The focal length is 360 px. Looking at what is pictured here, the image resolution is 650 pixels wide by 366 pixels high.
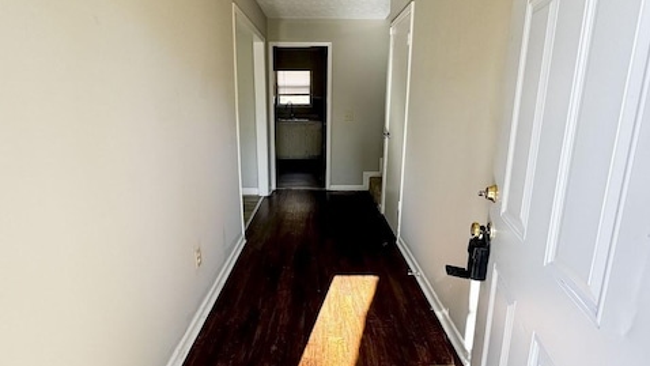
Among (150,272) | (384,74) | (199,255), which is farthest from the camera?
(384,74)

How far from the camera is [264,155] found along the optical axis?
463cm

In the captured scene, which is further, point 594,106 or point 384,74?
point 384,74

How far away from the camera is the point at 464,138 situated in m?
1.88

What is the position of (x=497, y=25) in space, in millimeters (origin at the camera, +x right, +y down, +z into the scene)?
(725, -668, 1533)

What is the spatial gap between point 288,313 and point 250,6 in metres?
2.82

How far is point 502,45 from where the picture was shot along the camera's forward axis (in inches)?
58.7

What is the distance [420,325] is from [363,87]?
3.38 metres

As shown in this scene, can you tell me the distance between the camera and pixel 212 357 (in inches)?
72.9

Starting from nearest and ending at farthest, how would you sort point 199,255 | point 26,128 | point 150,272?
point 26,128
point 150,272
point 199,255

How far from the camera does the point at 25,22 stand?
2.71ft

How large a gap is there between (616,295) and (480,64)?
136cm

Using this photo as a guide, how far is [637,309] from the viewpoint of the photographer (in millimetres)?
542

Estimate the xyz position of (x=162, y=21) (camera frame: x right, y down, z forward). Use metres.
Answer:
(-0.71, -0.71, 1.55)

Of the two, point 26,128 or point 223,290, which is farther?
point 223,290

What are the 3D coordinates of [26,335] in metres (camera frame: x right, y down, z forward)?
(-0.72, 0.37, 0.86)

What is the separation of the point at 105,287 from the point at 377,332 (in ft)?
4.77

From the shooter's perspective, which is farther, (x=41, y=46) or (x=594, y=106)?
(x=41, y=46)

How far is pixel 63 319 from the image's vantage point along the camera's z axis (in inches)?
38.9

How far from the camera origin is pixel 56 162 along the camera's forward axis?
0.94 m

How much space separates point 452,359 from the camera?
6.16ft

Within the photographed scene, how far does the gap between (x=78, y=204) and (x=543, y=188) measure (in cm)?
125

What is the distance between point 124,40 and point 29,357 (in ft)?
3.31
